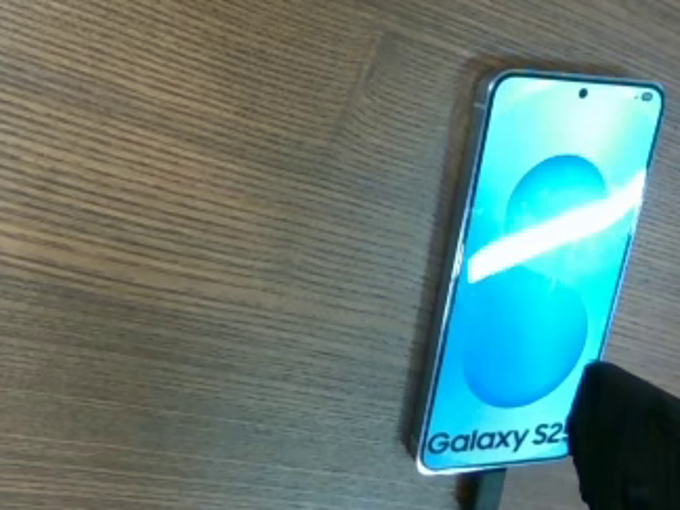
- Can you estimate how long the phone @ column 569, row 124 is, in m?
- Looks like 0.14m.
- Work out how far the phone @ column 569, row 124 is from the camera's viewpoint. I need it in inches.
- 9in, roughly.
